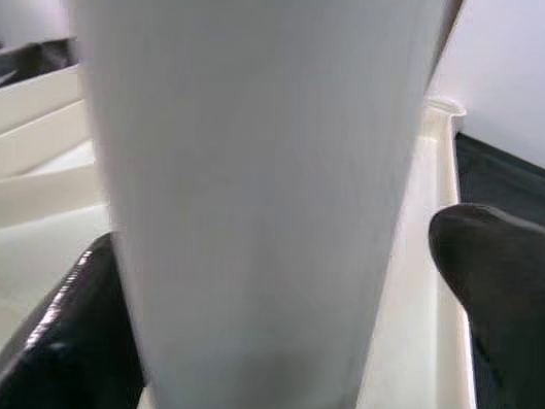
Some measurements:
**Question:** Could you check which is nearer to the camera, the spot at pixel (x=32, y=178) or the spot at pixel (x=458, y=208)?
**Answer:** the spot at pixel (x=458, y=208)

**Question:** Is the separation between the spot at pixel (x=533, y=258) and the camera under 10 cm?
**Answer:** yes

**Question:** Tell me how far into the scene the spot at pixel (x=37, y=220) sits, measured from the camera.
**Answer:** 23.5 cm

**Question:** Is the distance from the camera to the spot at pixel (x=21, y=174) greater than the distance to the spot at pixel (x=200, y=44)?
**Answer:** yes

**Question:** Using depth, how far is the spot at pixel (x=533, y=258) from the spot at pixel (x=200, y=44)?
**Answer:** 6.2 cm

